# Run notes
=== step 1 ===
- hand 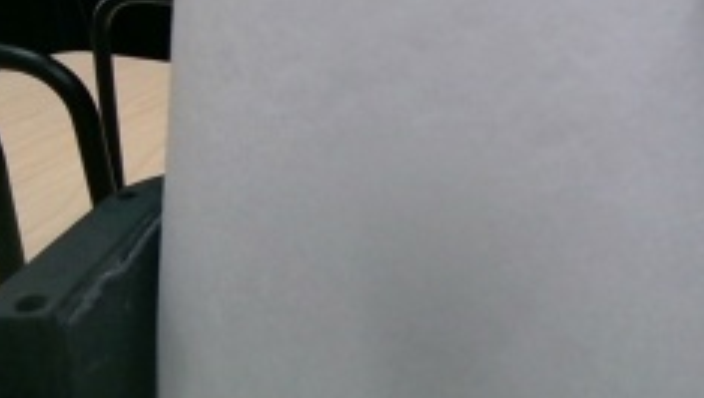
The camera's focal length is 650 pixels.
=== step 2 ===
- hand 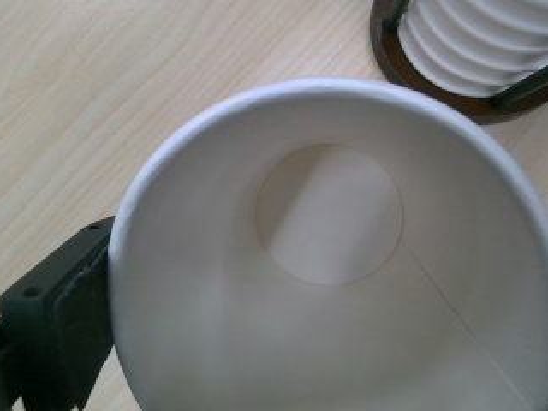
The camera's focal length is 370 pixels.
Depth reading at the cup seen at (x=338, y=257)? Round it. 0.14 meters
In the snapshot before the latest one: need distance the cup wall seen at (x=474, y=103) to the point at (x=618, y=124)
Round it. 0.01 meters
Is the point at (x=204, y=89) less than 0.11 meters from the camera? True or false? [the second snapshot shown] False
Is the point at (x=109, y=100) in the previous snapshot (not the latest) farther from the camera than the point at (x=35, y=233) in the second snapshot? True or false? True
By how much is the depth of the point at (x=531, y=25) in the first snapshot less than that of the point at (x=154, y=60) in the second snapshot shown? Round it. 0.15 meters
